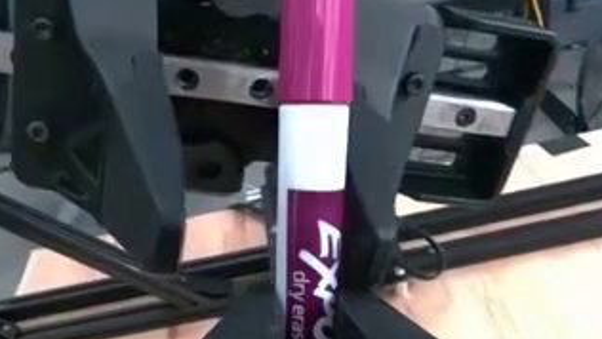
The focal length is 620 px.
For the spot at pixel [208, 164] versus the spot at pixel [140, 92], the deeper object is the spot at pixel [208, 164].
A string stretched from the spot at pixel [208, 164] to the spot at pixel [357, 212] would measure 3 inches.
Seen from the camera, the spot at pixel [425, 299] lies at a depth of 22 inches.
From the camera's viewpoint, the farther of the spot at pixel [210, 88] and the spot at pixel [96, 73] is the spot at pixel [210, 88].
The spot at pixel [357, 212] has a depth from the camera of 4 inches.
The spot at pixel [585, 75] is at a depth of 80 inches.
